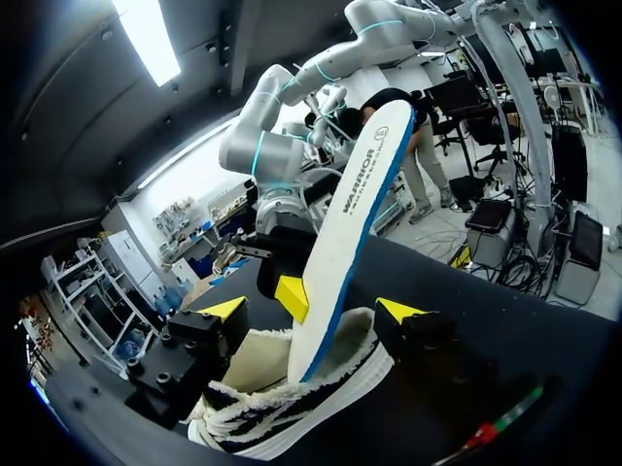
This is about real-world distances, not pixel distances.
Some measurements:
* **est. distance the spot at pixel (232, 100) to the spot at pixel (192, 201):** 2.49 m
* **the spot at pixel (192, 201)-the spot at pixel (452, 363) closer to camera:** the spot at pixel (452, 363)
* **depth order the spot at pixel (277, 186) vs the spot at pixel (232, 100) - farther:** the spot at pixel (232, 100)
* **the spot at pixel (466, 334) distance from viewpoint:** 0.13 m
